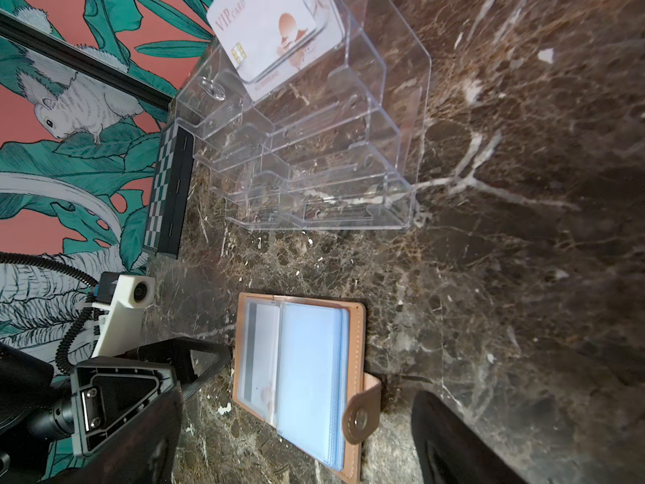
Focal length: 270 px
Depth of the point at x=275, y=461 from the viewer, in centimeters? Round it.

22

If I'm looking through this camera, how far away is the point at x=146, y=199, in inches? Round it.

27

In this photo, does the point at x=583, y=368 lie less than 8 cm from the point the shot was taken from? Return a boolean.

false

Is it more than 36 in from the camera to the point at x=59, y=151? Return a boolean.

false

